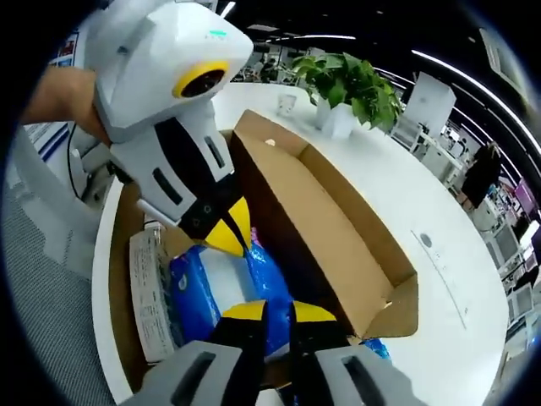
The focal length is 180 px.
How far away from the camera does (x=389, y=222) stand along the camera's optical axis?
1.010 feet

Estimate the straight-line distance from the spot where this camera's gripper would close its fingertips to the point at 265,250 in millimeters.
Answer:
49

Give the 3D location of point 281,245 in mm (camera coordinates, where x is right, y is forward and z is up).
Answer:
(4, 160, -25)

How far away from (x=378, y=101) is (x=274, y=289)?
0.513m

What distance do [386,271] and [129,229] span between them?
1.049ft

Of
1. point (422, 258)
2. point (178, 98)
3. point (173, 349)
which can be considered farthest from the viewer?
point (422, 258)

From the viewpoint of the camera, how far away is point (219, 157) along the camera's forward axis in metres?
0.122

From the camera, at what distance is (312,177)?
304 mm

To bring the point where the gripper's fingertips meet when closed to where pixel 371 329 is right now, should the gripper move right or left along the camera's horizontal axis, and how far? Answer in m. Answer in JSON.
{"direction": "right", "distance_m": 0.056}

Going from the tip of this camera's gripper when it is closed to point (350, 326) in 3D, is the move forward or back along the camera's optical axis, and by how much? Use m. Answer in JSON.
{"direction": "back", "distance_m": 0.033}

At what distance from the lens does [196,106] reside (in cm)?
9.6

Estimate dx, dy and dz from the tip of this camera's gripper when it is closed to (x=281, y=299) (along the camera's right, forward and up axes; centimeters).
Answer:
(-0.8, 0.7, -1.0)

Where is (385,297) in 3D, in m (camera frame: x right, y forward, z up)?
(0.117, 0.156, -0.087)

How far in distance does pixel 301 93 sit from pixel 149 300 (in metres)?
1.486

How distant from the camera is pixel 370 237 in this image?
0.234m

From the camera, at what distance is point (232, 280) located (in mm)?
135

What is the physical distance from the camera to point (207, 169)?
0.376 feet

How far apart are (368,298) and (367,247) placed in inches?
4.65

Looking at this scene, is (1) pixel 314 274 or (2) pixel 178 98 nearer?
(2) pixel 178 98

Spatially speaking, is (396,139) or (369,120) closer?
(369,120)

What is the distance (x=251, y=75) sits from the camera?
419.4 centimetres

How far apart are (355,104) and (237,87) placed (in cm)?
95.6

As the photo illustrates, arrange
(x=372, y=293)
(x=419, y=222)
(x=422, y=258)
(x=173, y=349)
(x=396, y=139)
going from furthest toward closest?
(x=396, y=139), (x=419, y=222), (x=422, y=258), (x=372, y=293), (x=173, y=349)

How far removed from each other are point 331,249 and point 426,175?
2.565ft

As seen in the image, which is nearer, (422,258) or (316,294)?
(316,294)

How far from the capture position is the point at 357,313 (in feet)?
0.350

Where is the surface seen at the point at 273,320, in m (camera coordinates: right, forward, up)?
(-0.003, 0.123, -0.080)
